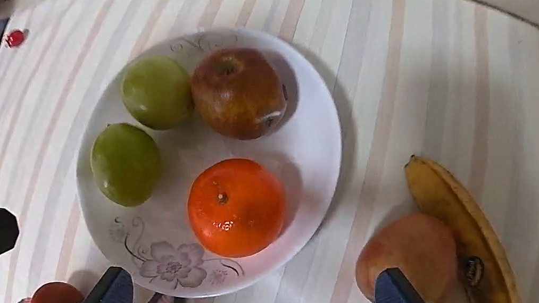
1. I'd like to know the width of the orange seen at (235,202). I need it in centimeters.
about 6 centimeters
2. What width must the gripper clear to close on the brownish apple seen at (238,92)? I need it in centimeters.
about 6 centimeters
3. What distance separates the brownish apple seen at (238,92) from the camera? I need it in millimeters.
about 197 millimeters
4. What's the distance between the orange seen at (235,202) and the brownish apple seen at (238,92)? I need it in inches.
about 3 inches
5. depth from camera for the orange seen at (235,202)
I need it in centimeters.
about 19 centimeters
